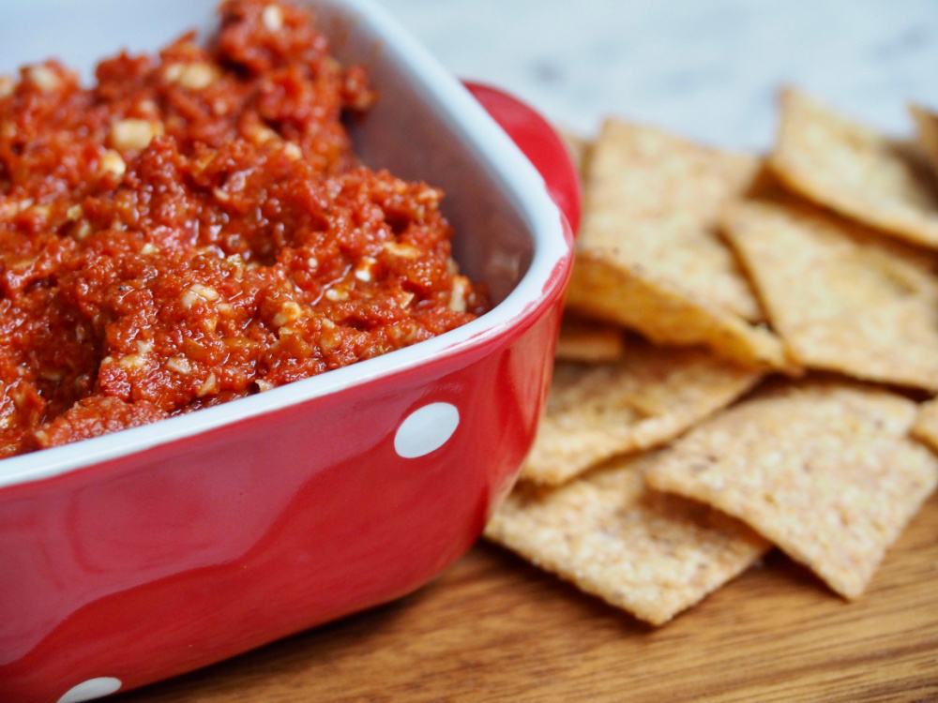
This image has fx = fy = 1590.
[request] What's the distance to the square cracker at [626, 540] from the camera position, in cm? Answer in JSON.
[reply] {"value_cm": 30.0}
